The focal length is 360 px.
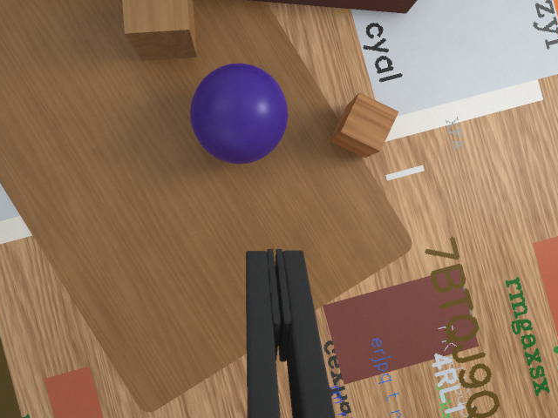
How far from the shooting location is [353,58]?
29.2cm

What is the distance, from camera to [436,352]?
297mm

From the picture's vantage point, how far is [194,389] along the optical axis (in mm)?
276

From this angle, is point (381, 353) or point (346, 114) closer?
point (346, 114)

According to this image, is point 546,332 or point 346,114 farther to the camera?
point 546,332

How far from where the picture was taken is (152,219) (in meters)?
0.273

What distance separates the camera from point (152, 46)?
0.828ft

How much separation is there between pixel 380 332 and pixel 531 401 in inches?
5.24

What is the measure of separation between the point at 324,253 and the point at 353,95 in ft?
0.418

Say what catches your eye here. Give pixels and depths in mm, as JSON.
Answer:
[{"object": "cube", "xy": [160, 28], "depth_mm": 233}, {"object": "ball", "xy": [239, 113], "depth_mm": 215}, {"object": "block", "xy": [364, 125], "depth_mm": 259}]

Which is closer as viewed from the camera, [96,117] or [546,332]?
[96,117]

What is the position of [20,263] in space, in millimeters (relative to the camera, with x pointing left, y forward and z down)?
(198, 262, 42)

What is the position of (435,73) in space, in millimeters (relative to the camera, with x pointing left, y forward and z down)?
(-124, 299, -108)

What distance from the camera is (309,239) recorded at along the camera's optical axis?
28.6 centimetres

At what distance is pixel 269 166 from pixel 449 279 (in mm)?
168

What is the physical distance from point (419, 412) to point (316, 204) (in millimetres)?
183

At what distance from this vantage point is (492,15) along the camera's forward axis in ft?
0.999

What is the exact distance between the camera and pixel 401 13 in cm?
29.6
